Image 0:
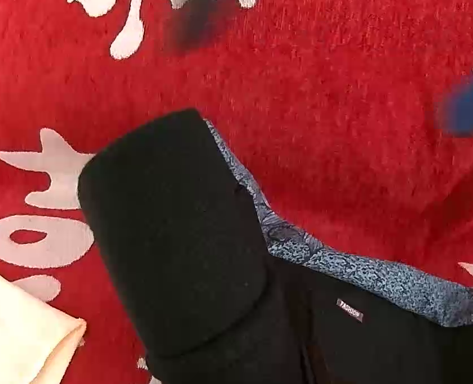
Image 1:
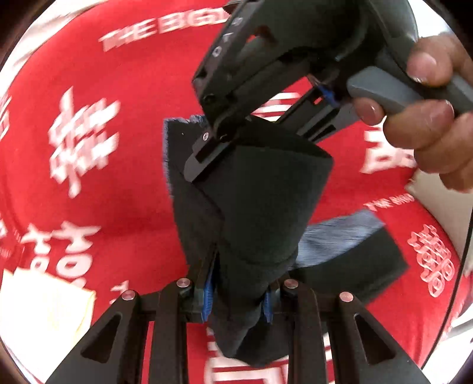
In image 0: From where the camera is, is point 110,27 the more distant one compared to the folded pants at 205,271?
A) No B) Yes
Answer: B) Yes
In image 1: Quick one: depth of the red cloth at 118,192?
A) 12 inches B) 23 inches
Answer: A) 12 inches
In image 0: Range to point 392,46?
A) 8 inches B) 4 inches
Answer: A) 8 inches
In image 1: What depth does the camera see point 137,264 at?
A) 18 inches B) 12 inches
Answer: B) 12 inches
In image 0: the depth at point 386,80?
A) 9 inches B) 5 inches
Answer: A) 9 inches
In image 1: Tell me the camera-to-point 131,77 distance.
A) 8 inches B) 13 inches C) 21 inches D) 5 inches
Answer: A) 8 inches
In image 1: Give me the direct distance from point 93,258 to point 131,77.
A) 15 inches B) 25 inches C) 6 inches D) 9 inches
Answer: A) 15 inches
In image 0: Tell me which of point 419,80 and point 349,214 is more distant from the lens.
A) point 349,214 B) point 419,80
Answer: A) point 349,214
